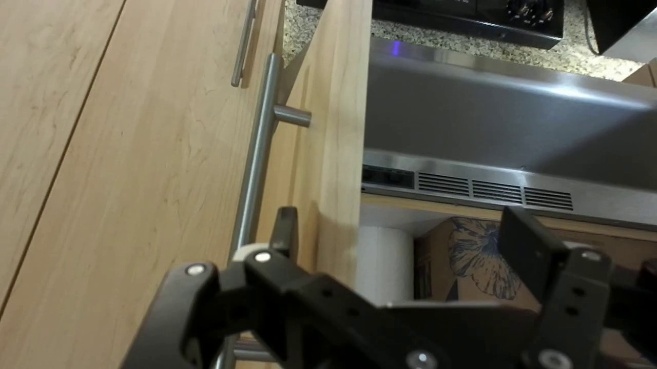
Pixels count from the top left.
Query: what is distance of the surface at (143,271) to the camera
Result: The camera is 47.5 cm from the surface at (143,271).
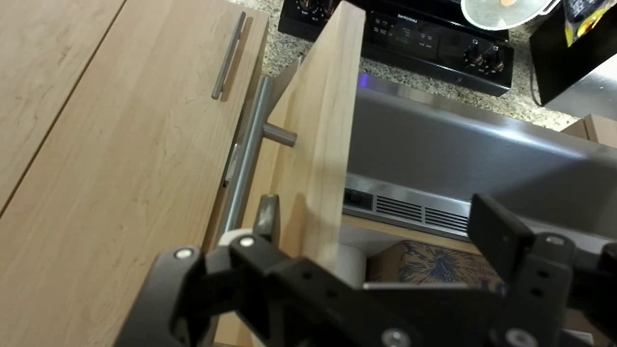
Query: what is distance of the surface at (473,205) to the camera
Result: The camera is 16.0 cm from the surface at (473,205).
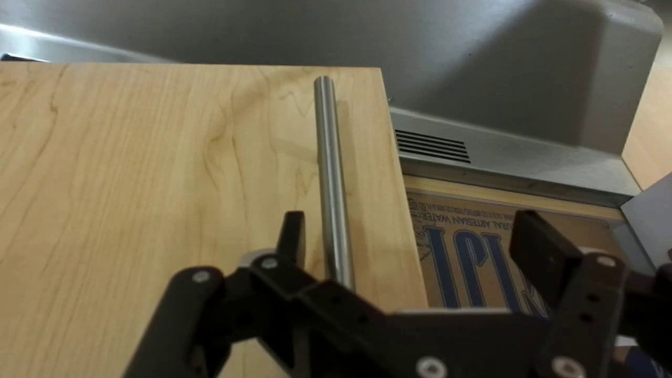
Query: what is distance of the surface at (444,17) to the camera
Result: The camera is 36.6 cm from the surface at (444,17).
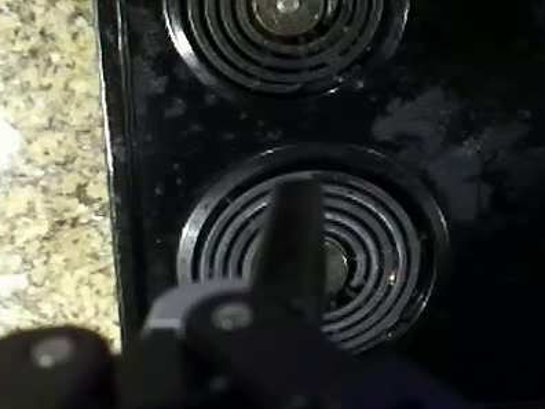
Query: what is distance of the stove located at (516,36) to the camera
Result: The camera is 78.4 cm from the stove located at (516,36).
